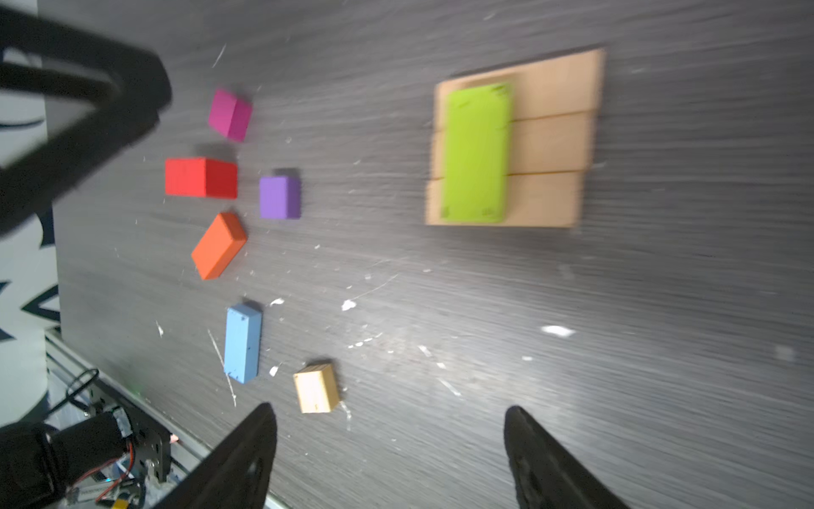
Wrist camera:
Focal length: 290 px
versus the lime green rectangular block at 479,108, the orange block at 221,242 in camera depth: farther
For the blue block at 241,352 versus the lime green rectangular block at 479,108 in the camera frame, the vertical direction is down.
toward the blue block at 241,352, the camera-relative depth direction for the lime green rectangular block at 479,108: farther
